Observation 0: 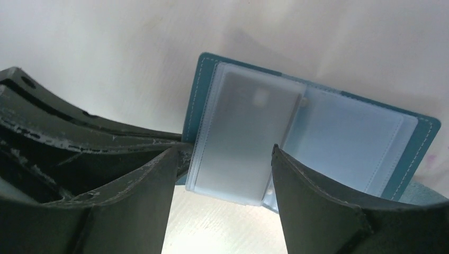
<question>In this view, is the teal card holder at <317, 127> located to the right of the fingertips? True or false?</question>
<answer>true</answer>
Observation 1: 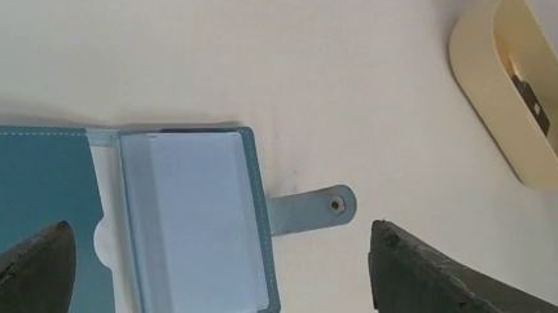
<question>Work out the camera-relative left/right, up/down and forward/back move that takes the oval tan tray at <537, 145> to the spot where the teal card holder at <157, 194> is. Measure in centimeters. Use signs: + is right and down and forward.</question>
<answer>-29.9, +3.3, -20.7</answer>
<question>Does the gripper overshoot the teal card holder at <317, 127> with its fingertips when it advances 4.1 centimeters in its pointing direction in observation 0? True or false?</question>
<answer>true</answer>
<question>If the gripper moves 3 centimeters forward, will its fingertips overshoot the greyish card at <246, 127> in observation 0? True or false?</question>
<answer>true</answer>
